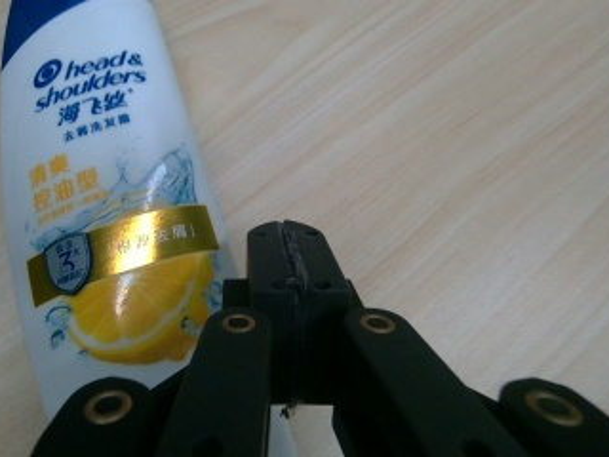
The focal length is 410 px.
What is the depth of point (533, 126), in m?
0.169
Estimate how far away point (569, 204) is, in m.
0.158
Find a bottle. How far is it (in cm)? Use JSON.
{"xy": [120, 256], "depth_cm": 10.2}
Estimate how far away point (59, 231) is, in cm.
10.7
